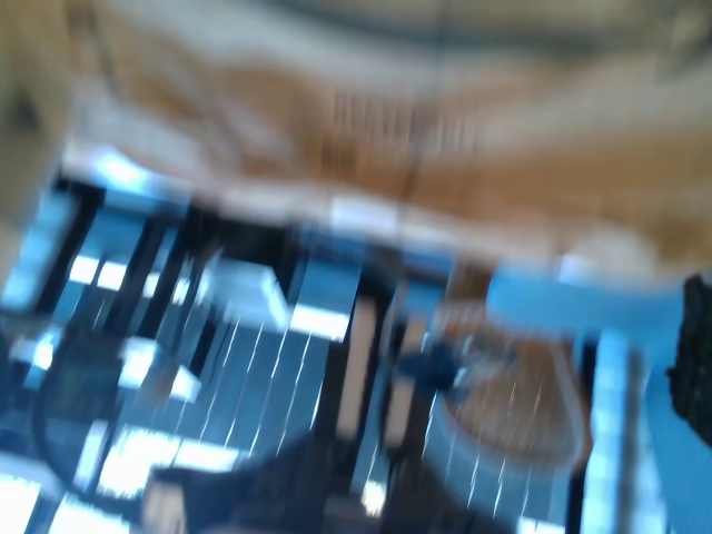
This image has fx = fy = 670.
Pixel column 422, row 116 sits 457 millimetres from the camera.
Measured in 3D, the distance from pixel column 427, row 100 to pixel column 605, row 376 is 1395 millimetres.
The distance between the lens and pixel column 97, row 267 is 1458 millimetres.
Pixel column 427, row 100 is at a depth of 442 millimetres.
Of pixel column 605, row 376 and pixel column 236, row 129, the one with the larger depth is pixel column 605, row 376.
